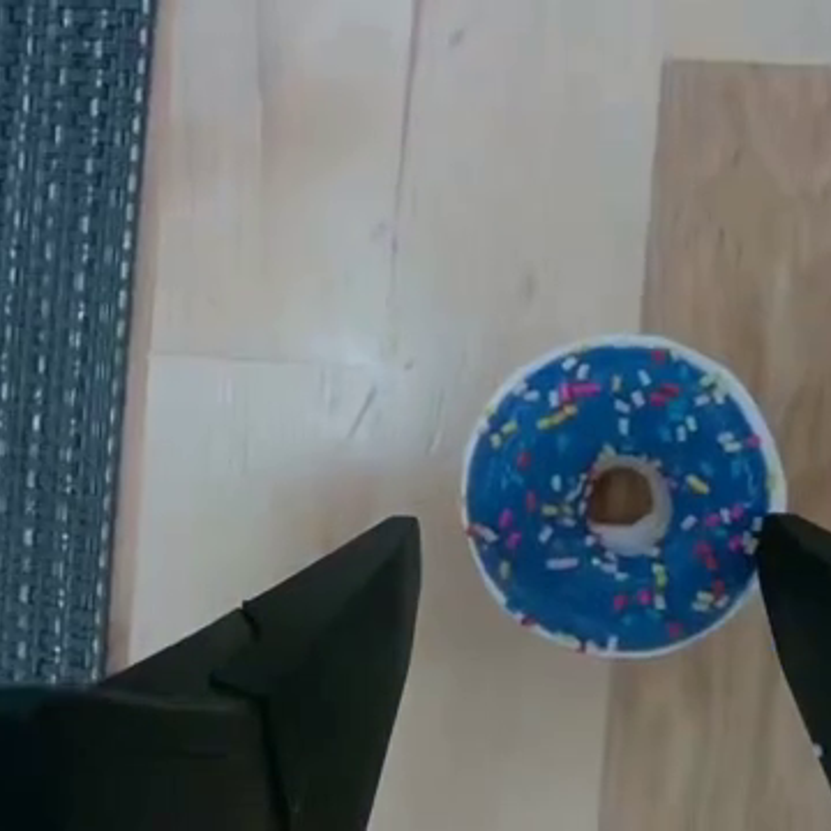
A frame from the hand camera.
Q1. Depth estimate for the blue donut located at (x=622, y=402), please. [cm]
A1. 11.0 cm.

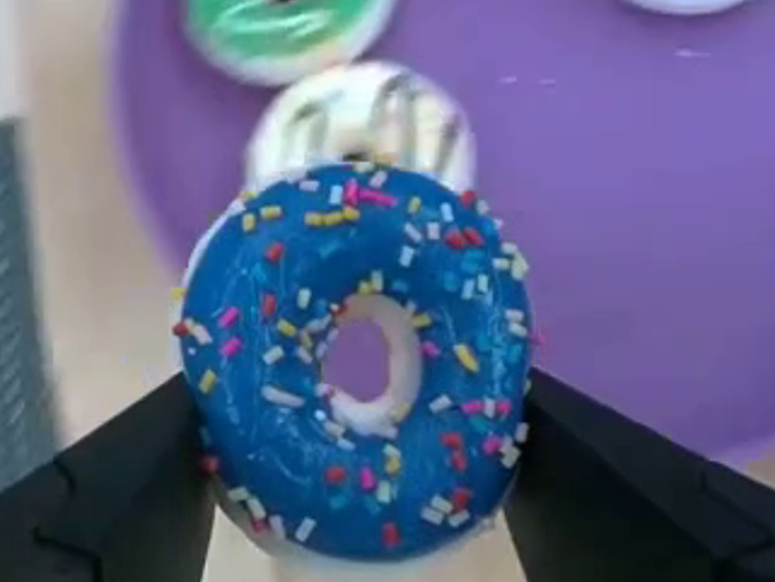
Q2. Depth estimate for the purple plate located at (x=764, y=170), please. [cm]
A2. 16.2 cm.

